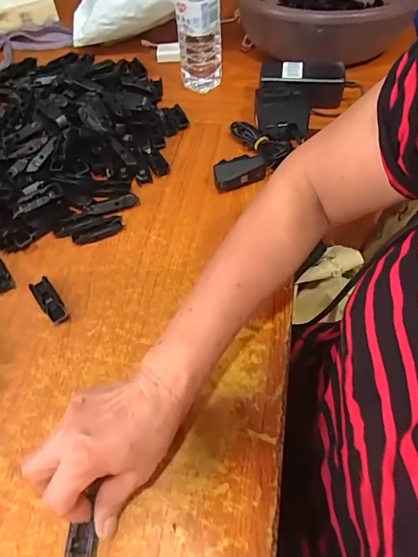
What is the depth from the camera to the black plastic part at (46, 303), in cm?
47.2
